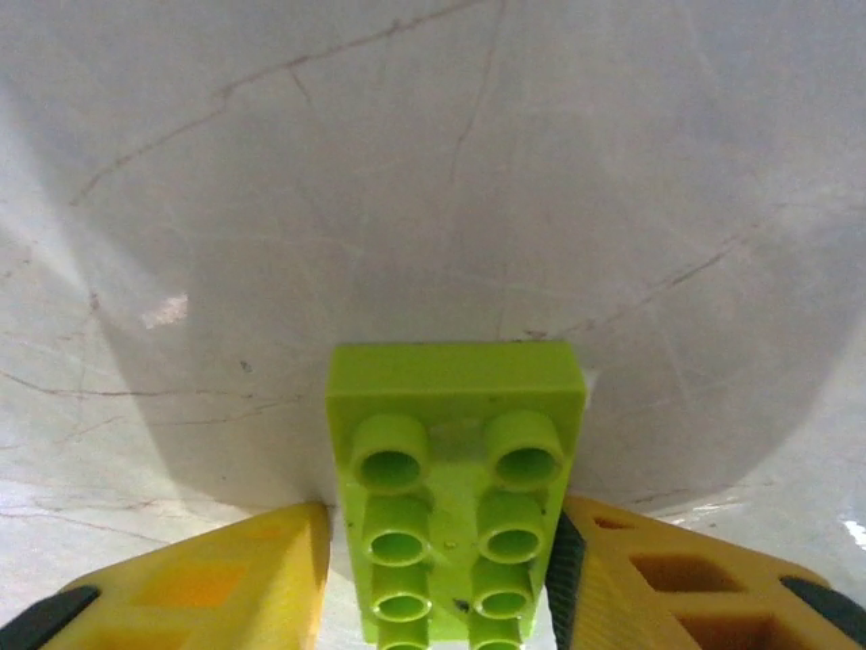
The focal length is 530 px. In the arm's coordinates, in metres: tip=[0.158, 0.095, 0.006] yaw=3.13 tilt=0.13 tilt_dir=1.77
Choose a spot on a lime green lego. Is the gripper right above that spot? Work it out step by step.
Lime green lego: pixel (453, 459)
Where the gripper would land: (435, 527)
Error right in the picture ≈ 0.003 m
Error up in the picture ≈ 0.028 m
Picture right, in the arm's axes = (cos(yaw), sin(yaw)) = (cos(3.13), sin(3.13)) = (-1.000, 0.012)
Picture up, in the arm's axes = (-sin(yaw), cos(yaw)) = (-0.012, -1.000)
Move = error right × picture right + error up × picture up = 0.003 × (-1.000, 0.012) + 0.028 × (-0.012, -1.000) = (-0.003, -0.028) m
Target = tip + move = (0.158, 0.095) + (-0.003, -0.028) = (0.155, 0.067) m
Distance to move = √((-0.003)² + (-0.028)²) = 0.028 m
Lined up (within 0.02 m)? 0.028 ≥ 0.02, so no
